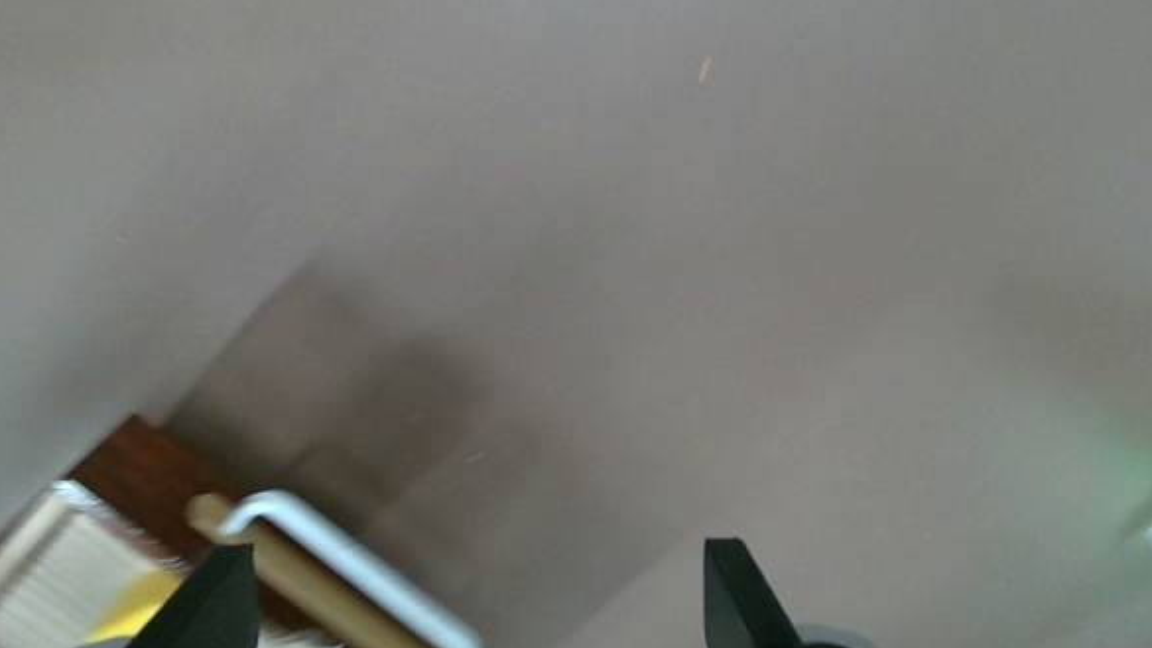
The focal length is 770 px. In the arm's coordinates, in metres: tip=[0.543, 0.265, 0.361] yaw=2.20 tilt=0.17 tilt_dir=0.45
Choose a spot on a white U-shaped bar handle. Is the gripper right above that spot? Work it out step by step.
White U-shaped bar handle: pixel (375, 580)
Going straight down, the gripper lands at: (524, 218)
Offset right in the image ≈ -0.082 m
Offset up in the image ≈ -0.176 m
Image right, in the arm's axes = (cos(yaw), sin(yaw)) = (cos(2.20), sin(2.20)) = (-0.589, 0.808)
Image up, in the arm's axes = (-sin(yaw), cos(yaw)) = (-0.808, -0.589)
Move = offset right * image right + offset up * image up = -0.082 * (-0.589, 0.808) + (-0.176) * (-0.808, -0.589) = (0.191, 0.037) m
Target = tip + move = (0.543, 0.265) + (0.191, 0.037) = (0.734, 0.302) m
Length of the move = sqrt(0.191^2 + 0.037^2) = 0.195 m
Lined up (within 0.02 m)? 0.195 >= 0.02, so no
